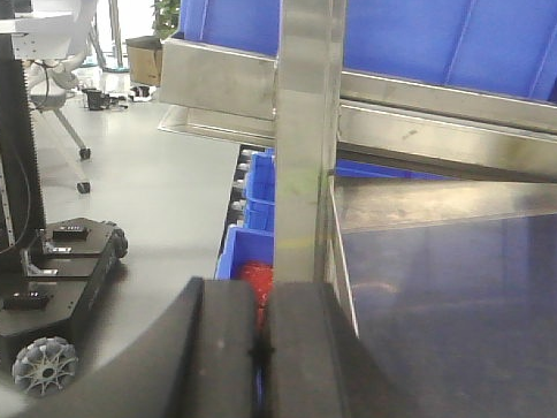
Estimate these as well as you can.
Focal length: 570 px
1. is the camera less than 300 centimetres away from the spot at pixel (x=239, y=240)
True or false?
true
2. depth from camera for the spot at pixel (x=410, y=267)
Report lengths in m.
About 0.431 metres from the camera.
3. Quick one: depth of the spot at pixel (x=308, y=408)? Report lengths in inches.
Around 3.0 inches.
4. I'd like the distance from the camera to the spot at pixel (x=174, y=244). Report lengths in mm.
About 2054 millimetres from the camera.
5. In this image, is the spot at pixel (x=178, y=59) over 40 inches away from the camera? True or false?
false
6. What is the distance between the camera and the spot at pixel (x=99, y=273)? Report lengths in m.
Looks like 1.600 metres.
